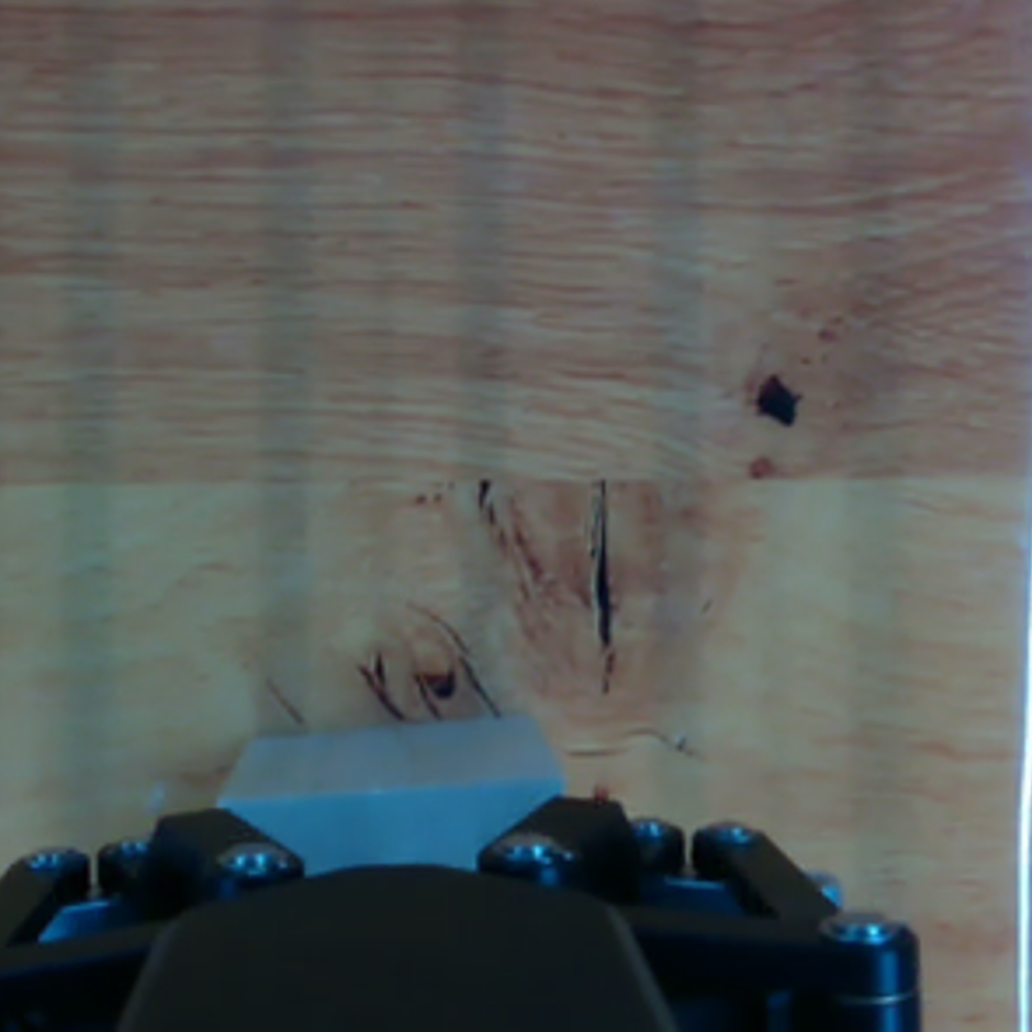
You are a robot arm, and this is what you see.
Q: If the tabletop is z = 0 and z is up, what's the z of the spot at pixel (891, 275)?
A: 0.0 cm
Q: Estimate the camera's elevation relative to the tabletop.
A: 32.4 cm
